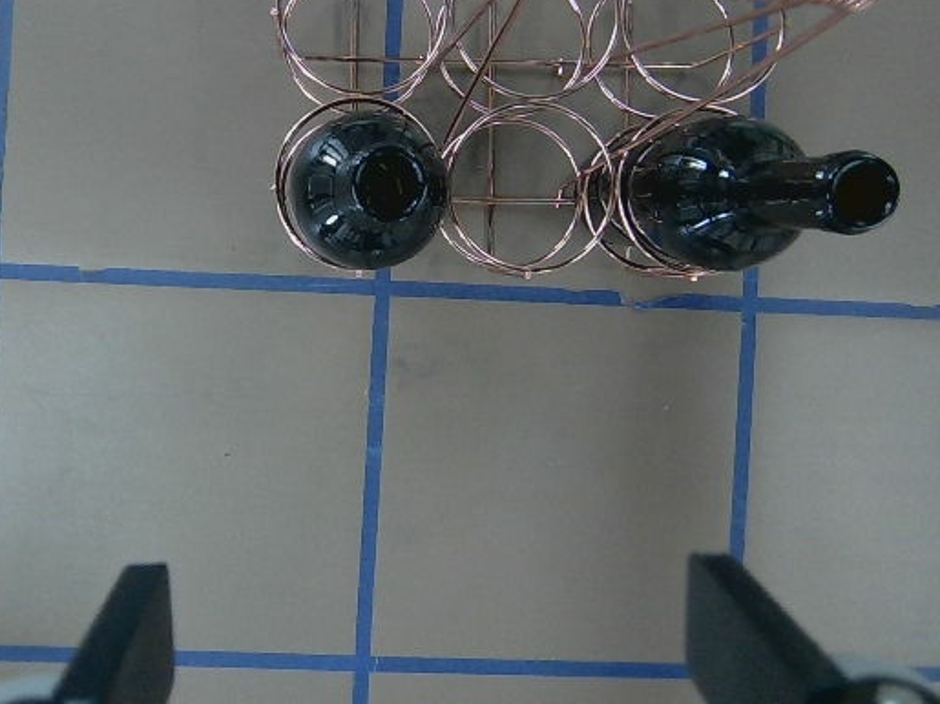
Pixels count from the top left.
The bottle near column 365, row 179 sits 11 in from the camera.
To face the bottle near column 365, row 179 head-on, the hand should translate 0 in left and 3 in up.
